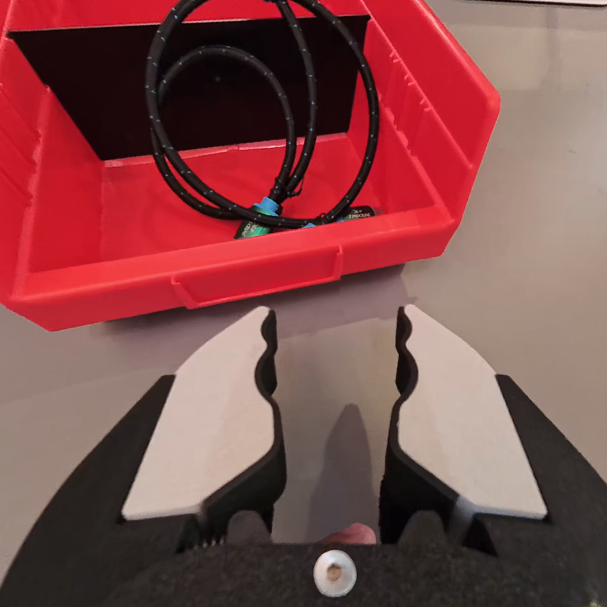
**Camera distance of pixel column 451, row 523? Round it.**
about 6 cm

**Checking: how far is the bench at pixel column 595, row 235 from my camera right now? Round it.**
about 23 cm

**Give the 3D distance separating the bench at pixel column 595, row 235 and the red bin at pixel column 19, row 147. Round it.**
about 35 cm

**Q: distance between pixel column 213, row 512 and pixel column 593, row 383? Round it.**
about 21 cm

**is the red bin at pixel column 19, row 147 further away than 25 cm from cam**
no

